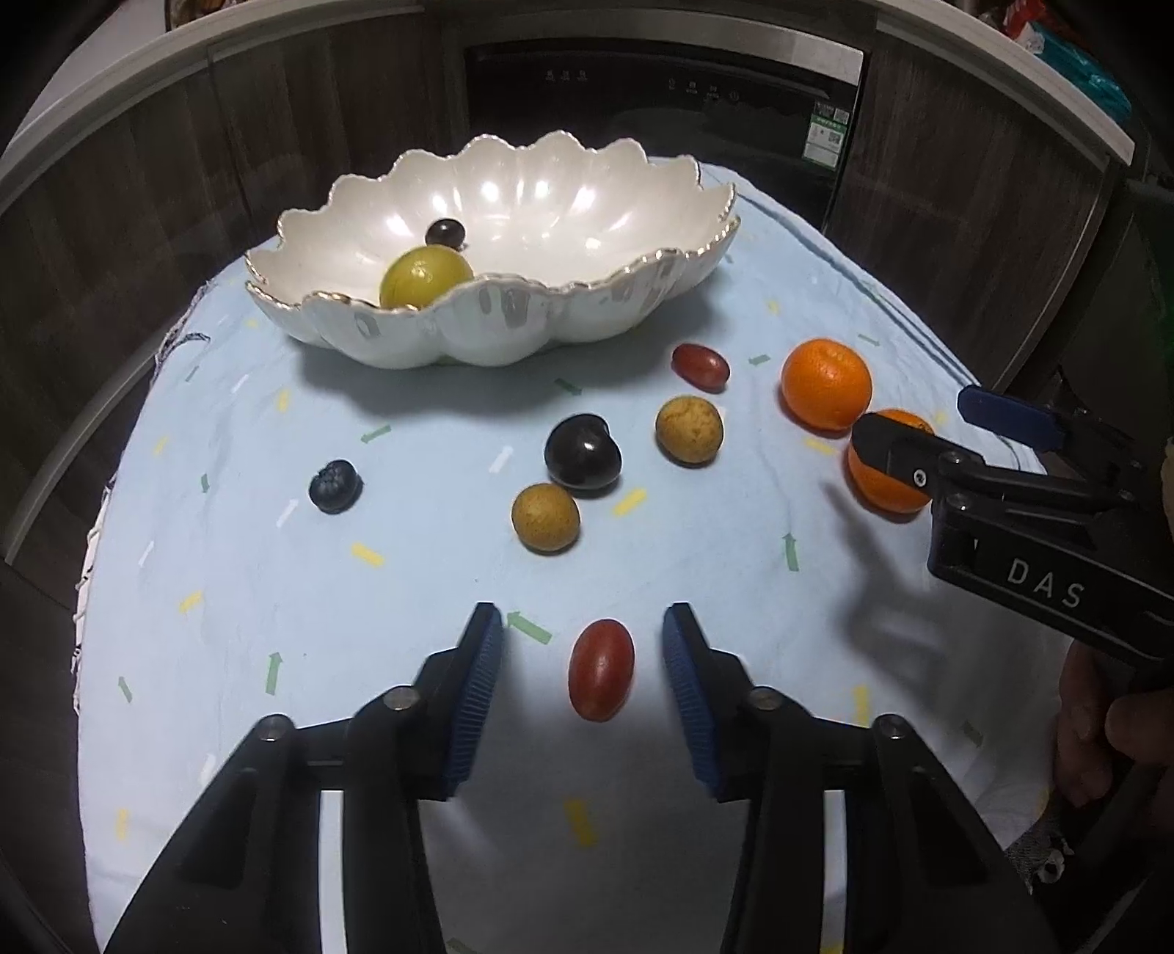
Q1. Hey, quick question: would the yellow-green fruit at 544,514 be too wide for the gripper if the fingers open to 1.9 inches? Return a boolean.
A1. false

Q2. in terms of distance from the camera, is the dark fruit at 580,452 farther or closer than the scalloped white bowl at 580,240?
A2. closer

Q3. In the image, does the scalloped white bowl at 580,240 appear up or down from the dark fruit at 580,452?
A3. up

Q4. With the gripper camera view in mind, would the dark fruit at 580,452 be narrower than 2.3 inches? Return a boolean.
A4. true

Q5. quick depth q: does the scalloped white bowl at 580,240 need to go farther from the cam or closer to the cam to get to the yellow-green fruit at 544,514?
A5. closer

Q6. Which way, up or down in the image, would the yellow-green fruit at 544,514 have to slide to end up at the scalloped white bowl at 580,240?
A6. up

